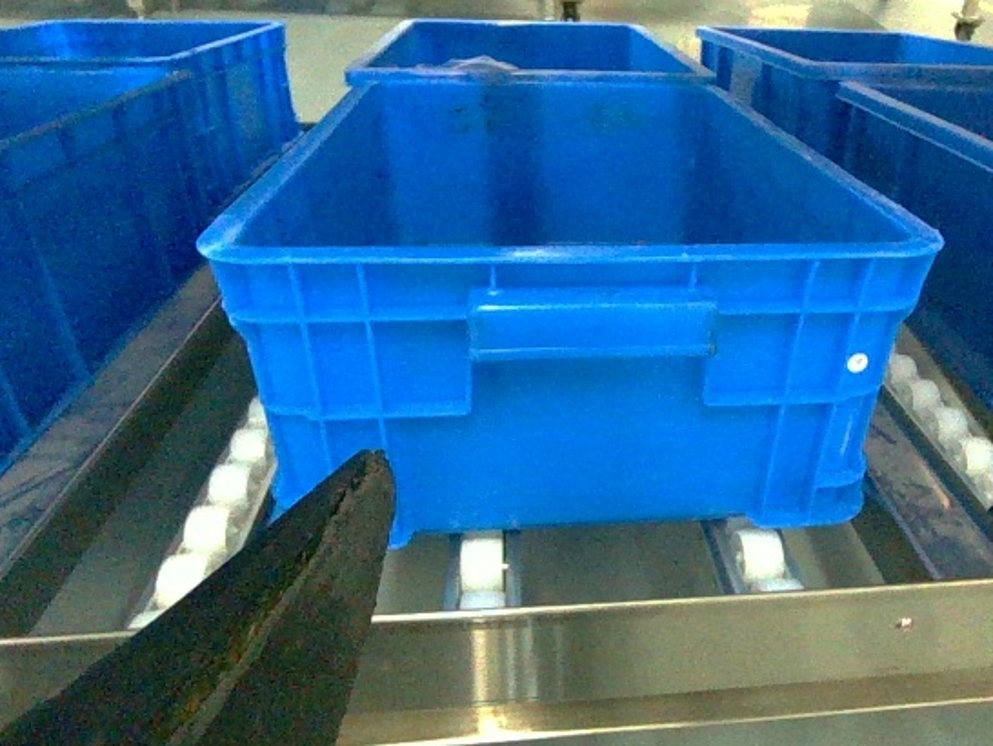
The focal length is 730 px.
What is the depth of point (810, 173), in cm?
45.4
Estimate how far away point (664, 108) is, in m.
0.69
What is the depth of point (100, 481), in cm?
40.7
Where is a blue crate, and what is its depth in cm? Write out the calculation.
Location: (597, 302)
Edge pixels: (231, 321), (918, 286)
Apparent span = √((918 - 231)² + (321 - 286)²) = 688 px
Physical span ≈ 30.0 cm
Depth = focal length · physical span / apparent span = 730 · 30.0 / 688 = 31.8 cm
